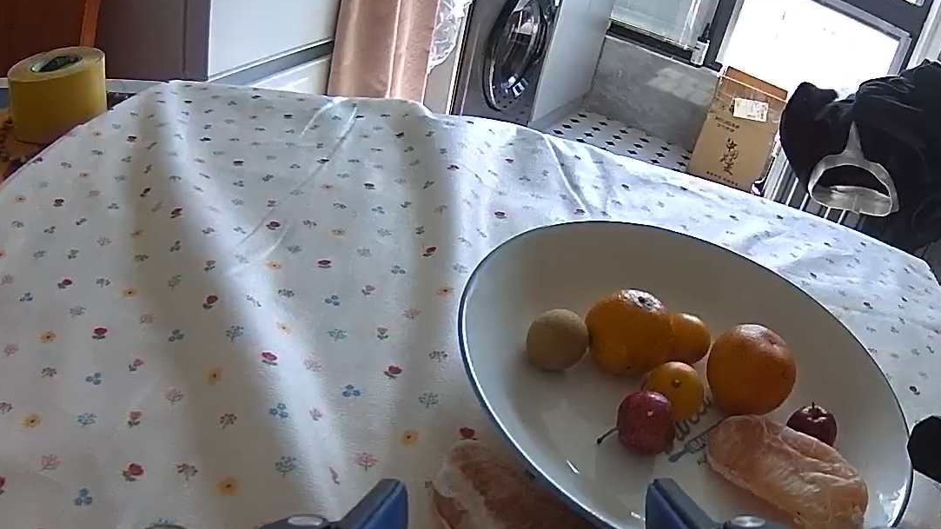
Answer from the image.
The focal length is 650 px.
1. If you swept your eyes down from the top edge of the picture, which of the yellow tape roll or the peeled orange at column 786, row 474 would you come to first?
The yellow tape roll.
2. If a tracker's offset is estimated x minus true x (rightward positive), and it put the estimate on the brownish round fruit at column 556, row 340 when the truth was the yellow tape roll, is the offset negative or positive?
Positive.
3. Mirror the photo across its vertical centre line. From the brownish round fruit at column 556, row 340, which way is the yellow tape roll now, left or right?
Right.
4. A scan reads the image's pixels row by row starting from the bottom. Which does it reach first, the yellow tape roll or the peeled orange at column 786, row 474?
The peeled orange.
